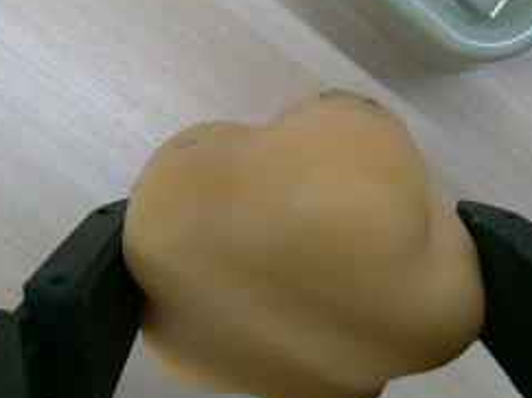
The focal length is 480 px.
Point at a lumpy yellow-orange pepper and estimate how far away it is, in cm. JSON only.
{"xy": [301, 256], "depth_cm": 6.9}
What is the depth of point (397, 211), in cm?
6.7
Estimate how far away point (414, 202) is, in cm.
6.9
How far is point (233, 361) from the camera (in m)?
0.08
